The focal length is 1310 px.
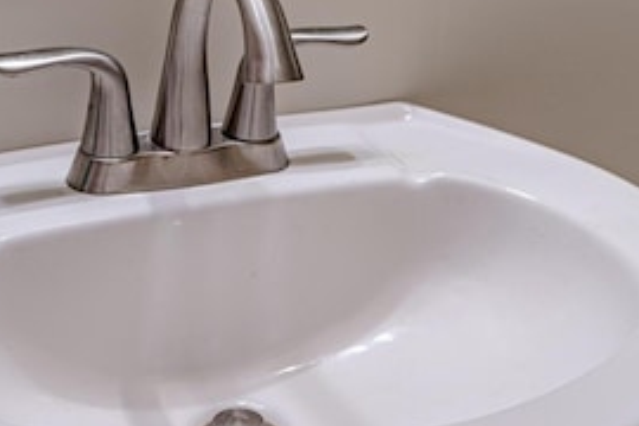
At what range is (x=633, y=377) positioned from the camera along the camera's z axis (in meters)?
0.68

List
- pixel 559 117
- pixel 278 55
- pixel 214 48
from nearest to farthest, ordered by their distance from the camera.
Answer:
pixel 278 55
pixel 214 48
pixel 559 117

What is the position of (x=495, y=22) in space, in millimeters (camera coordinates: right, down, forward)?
(145, -157, 1077)

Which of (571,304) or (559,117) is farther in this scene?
(559,117)

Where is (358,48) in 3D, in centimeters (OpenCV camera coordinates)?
(3, -13, 102)

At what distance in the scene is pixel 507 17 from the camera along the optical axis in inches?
42.6

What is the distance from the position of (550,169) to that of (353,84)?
19 cm

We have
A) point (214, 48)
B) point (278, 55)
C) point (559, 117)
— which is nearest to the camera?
point (278, 55)

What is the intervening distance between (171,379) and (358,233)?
0.16 meters

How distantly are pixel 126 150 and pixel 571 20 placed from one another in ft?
1.44

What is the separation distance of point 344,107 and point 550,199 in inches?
8.5

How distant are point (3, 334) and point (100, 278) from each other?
8cm

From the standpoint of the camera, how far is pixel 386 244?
3.06ft

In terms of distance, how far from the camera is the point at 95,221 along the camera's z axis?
835 millimetres

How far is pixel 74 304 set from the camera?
33.2 inches

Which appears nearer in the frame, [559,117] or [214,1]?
[214,1]

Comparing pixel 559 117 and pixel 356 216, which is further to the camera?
pixel 559 117

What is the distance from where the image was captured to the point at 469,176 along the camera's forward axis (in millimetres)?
920

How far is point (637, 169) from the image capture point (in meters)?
1.20

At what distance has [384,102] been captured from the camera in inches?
41.4

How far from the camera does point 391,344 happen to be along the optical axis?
93 centimetres

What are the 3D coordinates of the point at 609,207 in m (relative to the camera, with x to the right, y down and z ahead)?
(0.19, 0.00, 0.88)

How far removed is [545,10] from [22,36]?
1.46ft
